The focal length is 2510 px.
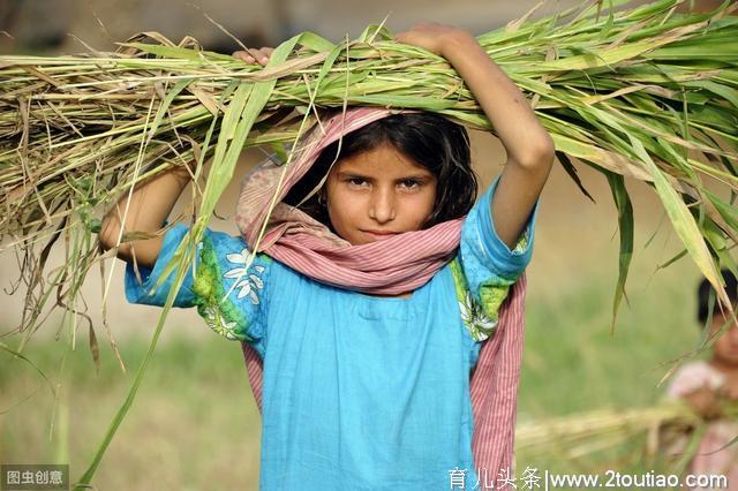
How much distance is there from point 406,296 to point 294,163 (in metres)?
0.41

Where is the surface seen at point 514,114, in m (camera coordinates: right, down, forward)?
(0.27, -0.25, 4.72)

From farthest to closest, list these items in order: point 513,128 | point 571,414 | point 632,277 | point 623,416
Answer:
1. point 632,277
2. point 571,414
3. point 623,416
4. point 513,128

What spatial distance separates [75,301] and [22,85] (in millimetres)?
443

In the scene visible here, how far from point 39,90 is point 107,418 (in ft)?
21.4

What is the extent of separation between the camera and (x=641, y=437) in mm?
8187

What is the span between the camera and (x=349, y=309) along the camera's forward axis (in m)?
5.21

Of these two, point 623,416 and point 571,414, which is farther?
point 571,414

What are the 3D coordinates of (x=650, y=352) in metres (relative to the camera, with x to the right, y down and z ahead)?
(1.36, 0.52, 12.13)

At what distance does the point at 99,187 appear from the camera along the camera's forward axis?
196 inches

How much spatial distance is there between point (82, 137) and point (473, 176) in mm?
967

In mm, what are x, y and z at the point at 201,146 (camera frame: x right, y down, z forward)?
(-339, -199, 5078)

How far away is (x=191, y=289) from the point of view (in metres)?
5.11

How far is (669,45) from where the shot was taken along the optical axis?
5.02 meters

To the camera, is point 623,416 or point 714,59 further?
point 623,416

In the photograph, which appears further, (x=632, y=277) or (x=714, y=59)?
(x=632, y=277)

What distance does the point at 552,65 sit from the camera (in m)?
4.95

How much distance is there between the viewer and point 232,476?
10156mm

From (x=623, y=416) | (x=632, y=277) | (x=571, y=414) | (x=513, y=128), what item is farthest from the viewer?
(x=632, y=277)

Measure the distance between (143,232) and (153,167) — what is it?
199 millimetres

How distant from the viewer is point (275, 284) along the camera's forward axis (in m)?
5.30

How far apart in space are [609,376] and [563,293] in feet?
7.24

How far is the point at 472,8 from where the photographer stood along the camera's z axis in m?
17.8
